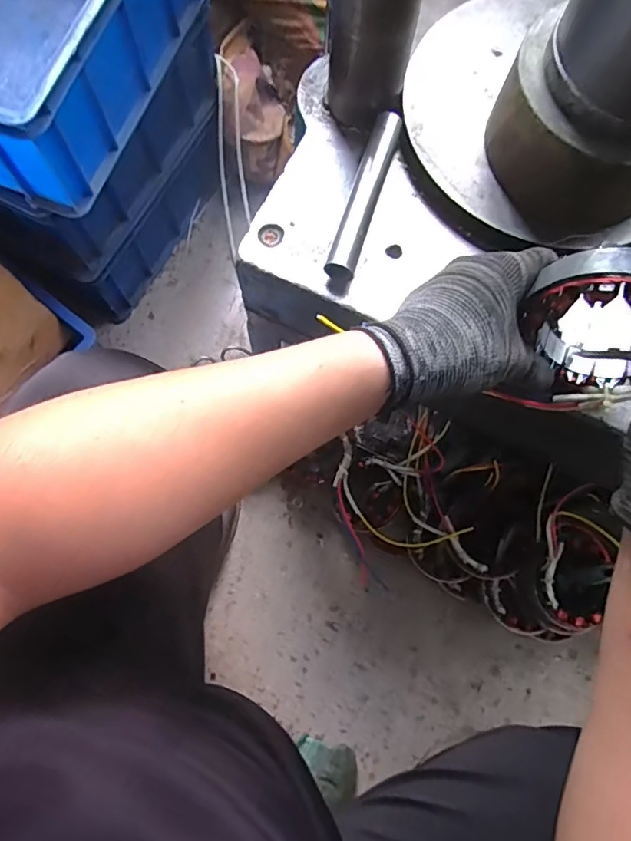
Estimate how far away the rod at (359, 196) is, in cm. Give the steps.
Edges: (392, 111), (335, 281)
Real size ≈ 14.5 cm
Size in the image = √((392 − 335)² + (281 − 111)²) = 179 px
Focal length ≈ 510 px
Distance = focal length × real size ÷ size in the image = 510 × 14.5 ÷ 179 = 41.3 cm
